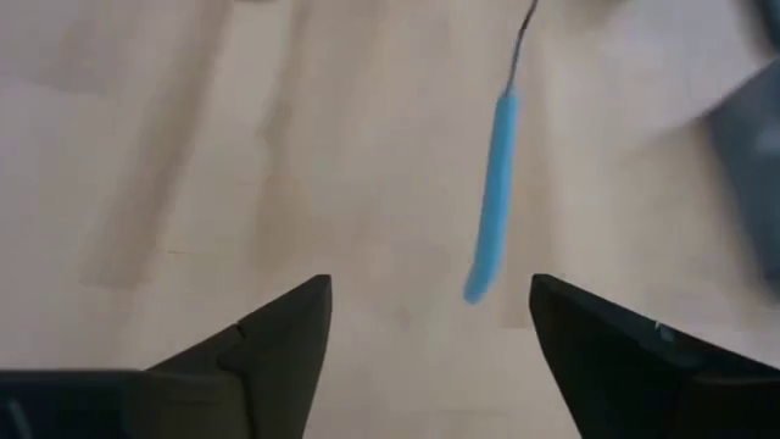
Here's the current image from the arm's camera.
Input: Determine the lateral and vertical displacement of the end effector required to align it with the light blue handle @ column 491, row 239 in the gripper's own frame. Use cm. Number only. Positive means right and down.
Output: (5.0, 4.0)
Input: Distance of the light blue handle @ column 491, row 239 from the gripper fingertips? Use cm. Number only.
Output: 14.2
